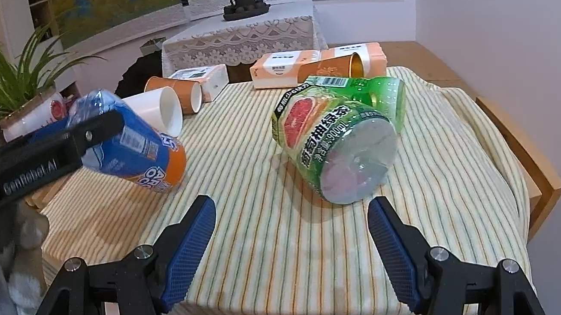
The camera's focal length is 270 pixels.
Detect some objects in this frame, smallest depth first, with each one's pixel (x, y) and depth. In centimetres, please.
1. white paper cup: [161, 108], 33.0 cm
2. brown paper cup: [351, 65], 34.7 cm
3. brown paper cup: [189, 92], 39.6 cm
4. orange and white tissue pack: [281, 69], 43.6 cm
5. white lace tablecloth: [212, 40], 110.2 cm

